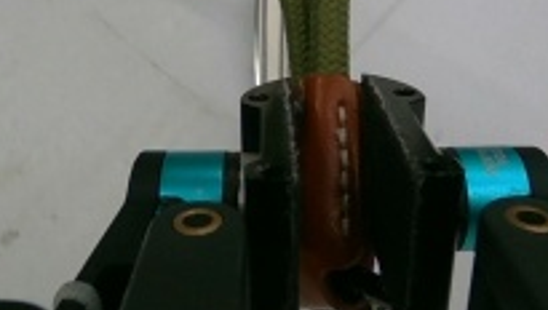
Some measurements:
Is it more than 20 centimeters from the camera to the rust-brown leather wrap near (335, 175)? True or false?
False
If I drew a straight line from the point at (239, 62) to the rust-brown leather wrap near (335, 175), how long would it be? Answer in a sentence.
That's roughly 18.1 centimeters.
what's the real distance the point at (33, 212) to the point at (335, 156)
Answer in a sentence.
That's roughly 19.7 centimeters.
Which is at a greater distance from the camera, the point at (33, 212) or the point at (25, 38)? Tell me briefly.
Looks like the point at (25, 38).
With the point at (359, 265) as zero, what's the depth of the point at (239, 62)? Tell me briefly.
About 17.4 centimeters.
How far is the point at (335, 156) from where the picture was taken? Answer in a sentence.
I'd say 9.9 centimeters.
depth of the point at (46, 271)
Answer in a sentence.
I'd say 24.3 centimeters.
